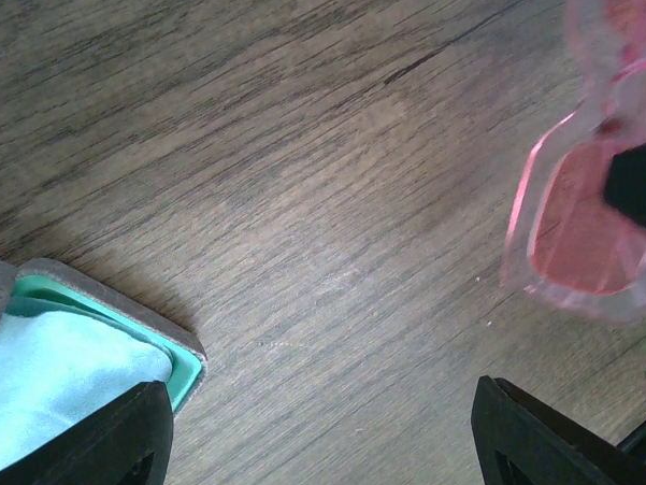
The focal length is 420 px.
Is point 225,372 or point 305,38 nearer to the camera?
point 305,38

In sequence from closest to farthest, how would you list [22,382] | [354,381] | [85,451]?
[85,451] < [22,382] < [354,381]

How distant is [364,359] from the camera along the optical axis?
189mm

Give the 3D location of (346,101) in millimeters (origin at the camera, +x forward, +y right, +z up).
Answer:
(154, 9, 51)

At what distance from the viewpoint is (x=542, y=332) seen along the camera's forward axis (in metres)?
0.230

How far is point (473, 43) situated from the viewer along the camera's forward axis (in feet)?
0.545

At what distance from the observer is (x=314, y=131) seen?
0.152 m

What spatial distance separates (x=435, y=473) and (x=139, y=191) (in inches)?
8.32

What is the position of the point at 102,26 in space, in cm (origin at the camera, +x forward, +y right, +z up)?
(12.1, -6.3, 6.2)

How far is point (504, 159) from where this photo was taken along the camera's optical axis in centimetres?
18.8

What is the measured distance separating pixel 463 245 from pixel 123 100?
0.148 metres

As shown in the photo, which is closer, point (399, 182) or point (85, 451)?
point (85, 451)

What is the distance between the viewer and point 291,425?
0.184 m

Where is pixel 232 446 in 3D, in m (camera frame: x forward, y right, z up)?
(0.176, -0.038, -0.087)

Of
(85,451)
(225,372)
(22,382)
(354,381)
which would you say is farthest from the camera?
(354,381)

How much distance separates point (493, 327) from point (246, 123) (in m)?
0.158

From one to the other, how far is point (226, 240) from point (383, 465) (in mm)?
146

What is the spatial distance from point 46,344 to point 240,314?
63 millimetres

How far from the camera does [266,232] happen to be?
0.511 ft

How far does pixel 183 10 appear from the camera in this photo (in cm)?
12.7

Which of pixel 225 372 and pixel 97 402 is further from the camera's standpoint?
pixel 225 372

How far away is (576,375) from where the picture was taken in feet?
0.831

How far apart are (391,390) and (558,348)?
11.0 cm
